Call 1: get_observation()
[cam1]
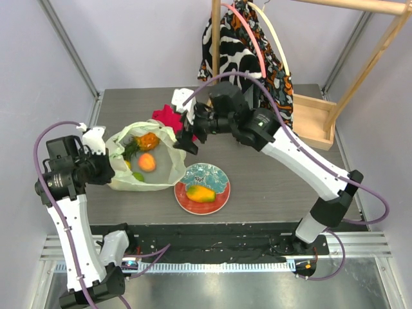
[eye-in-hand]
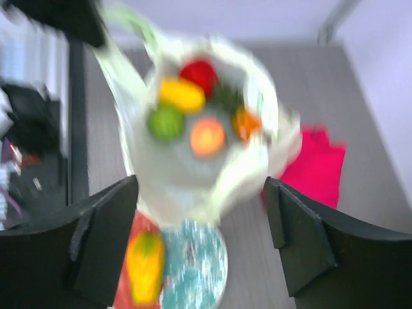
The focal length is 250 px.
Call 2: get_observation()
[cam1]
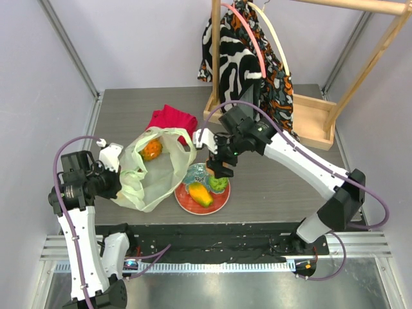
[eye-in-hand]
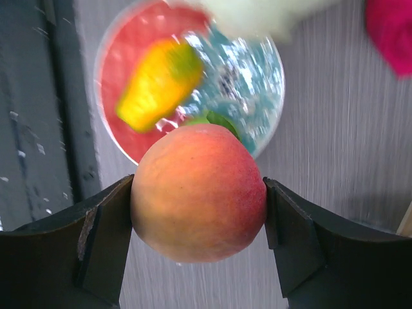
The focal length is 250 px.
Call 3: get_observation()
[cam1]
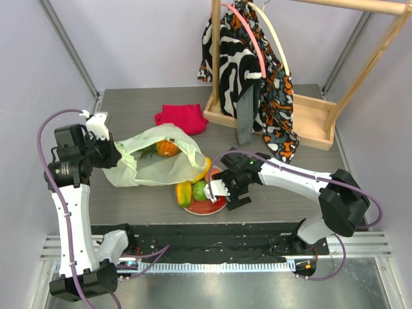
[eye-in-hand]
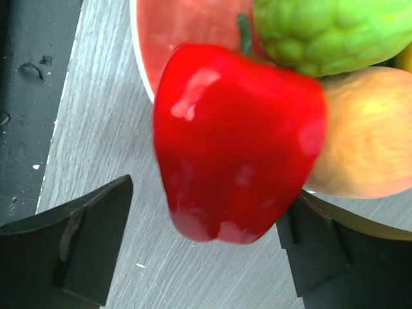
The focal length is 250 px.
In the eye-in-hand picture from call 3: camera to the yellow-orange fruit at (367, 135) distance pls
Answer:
Approx. 11.2 centimetres.
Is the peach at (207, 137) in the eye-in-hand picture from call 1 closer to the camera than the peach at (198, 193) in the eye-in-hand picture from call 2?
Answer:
No.
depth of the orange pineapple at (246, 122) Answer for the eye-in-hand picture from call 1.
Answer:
Approx. 49.4 centimetres.
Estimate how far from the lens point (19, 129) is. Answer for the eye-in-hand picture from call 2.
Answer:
Approx. 32.2 centimetres.
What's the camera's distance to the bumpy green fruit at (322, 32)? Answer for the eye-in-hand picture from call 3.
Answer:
Approx. 9.0 centimetres.
